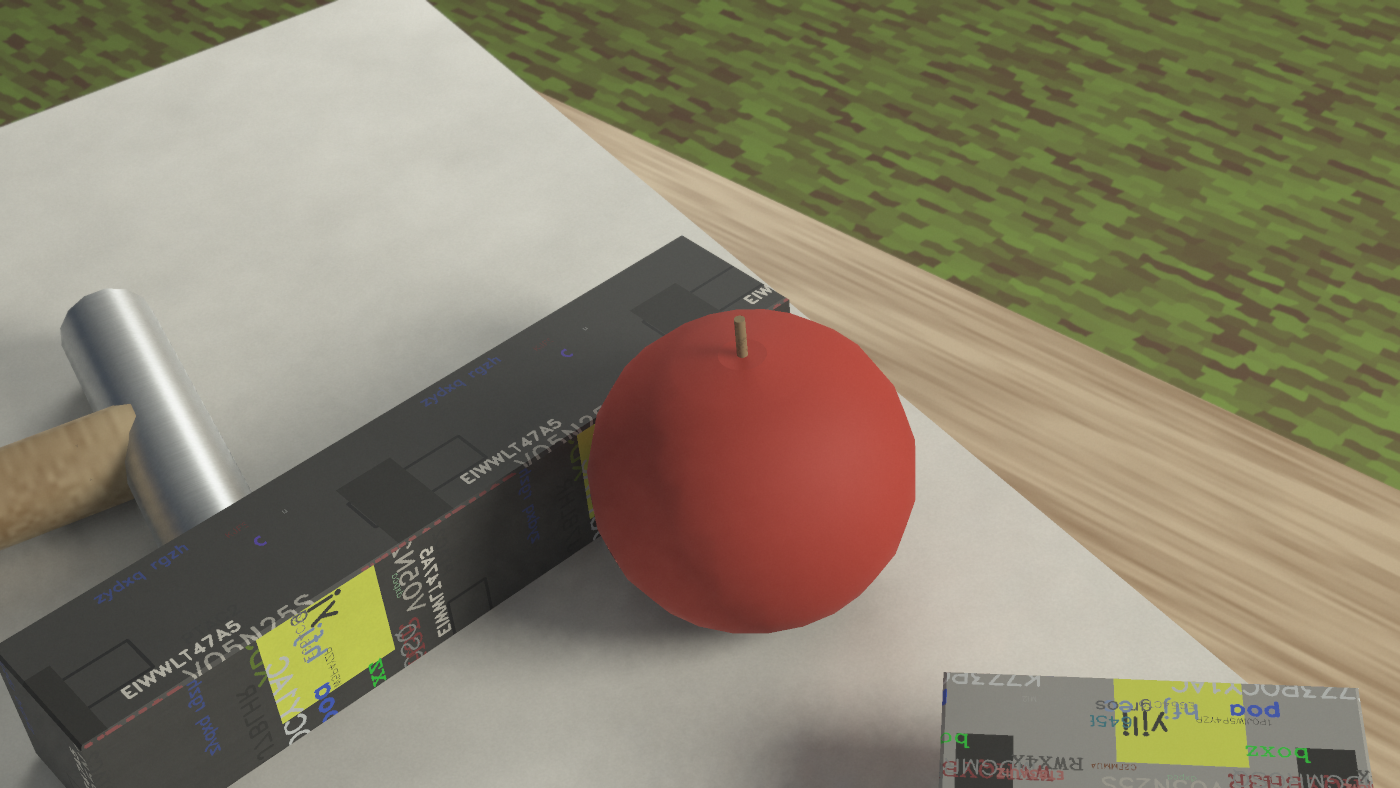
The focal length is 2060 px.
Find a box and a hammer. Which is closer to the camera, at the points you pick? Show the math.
Box: at (350, 553), depth ≈ 47.5 cm
Hammer: at (124, 436), depth ≈ 53.5 cm
Depths: 47.5 < 53.5
Closer: box
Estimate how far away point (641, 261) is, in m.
0.55
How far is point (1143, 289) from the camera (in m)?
1.60
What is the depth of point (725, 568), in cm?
45.7
